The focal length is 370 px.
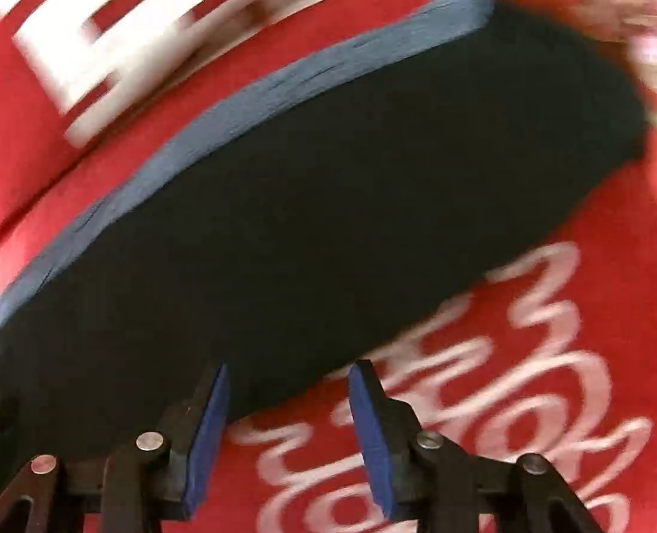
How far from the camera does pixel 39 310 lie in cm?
20.1

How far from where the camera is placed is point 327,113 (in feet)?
0.607

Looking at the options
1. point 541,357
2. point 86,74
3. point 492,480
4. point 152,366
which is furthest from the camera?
point 86,74

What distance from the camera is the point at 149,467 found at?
6.3cm

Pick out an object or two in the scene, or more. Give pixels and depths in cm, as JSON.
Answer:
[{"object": "pants", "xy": [314, 218], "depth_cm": 17.1}]

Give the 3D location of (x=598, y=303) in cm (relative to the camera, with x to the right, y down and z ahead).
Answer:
(12.0, 1.5, 13.0)

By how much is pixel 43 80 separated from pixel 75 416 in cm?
25.2

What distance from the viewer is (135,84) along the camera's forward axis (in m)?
0.238

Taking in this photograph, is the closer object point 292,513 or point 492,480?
point 492,480

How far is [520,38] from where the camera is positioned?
165 mm

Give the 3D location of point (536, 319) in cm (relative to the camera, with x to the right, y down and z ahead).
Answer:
(8.9, 2.2, 13.8)

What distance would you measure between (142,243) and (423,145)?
160mm

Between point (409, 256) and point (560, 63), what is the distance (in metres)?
0.147

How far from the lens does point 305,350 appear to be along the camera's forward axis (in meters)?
0.156

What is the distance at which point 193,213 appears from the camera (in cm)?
18.9

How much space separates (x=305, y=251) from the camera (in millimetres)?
167

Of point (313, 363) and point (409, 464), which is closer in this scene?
point (409, 464)

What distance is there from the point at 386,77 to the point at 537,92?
84 millimetres
